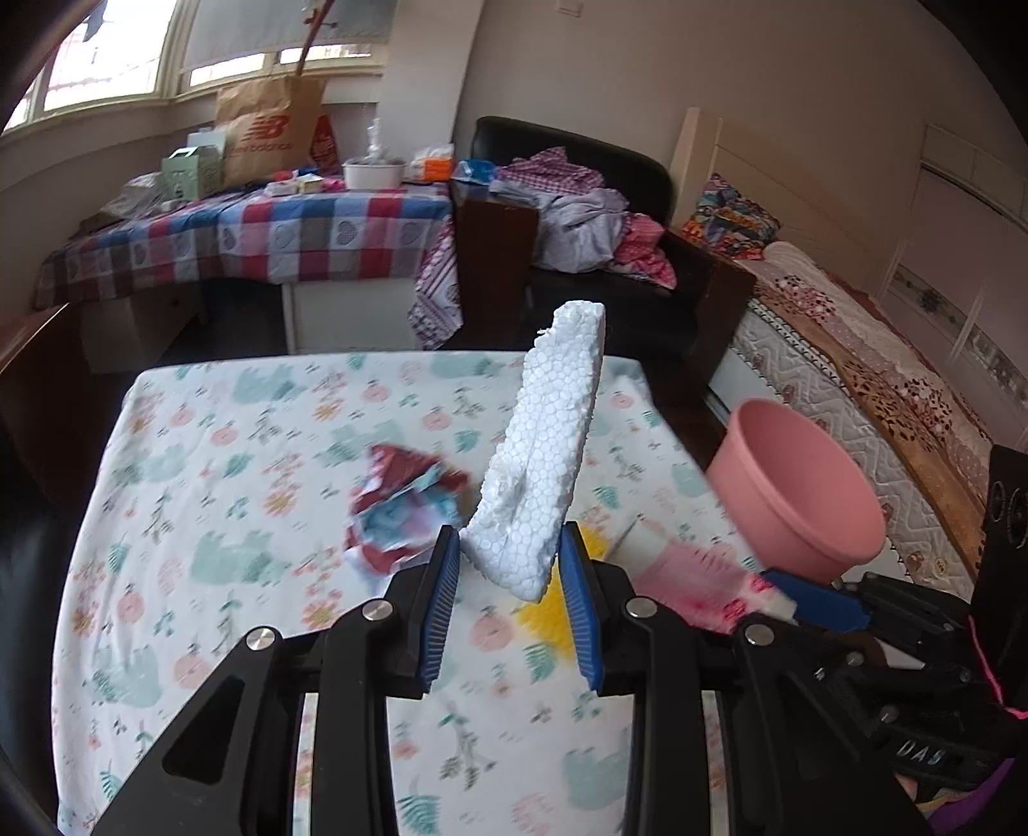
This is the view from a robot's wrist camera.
### In a selfie-style mirrored version of this photo, is the floral cloth near [233, 468] on the right side?
yes

### Which half of a non-mirrored copy of this photo contains the part of the floral cloth near [233, 468], left or right?
left

